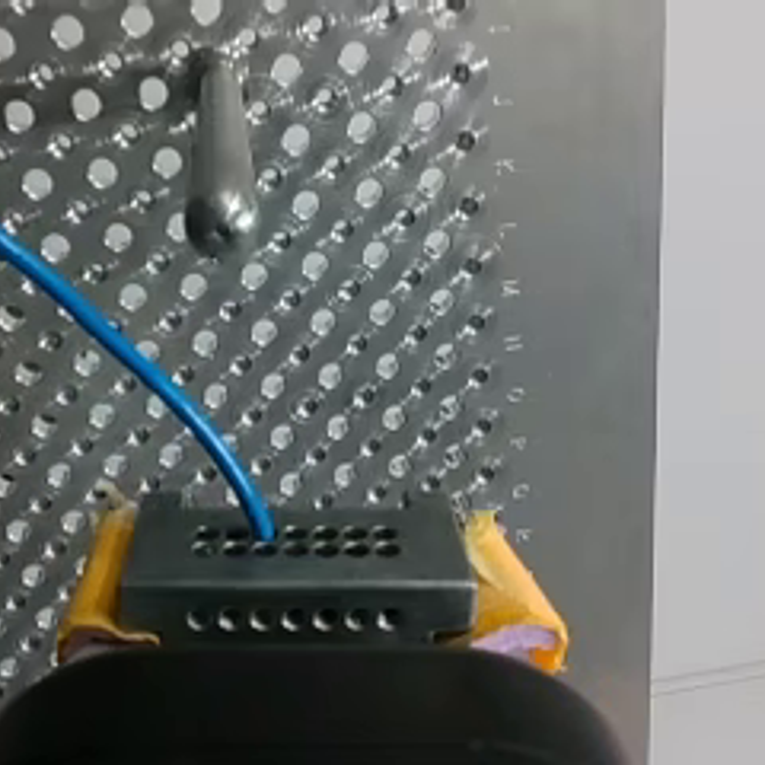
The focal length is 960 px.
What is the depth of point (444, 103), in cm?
29.0
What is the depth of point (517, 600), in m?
0.114
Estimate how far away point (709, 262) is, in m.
1.011
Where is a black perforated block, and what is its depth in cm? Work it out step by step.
Location: (301, 565)
Endpoints: (122, 568), (470, 568)
Apparent size = 470 - 122 = 348 px
True size ≈ 4.0 cm
Depth = focal length × true size / apparent size = 960 × 4.0 / 348 = 11.0 cm
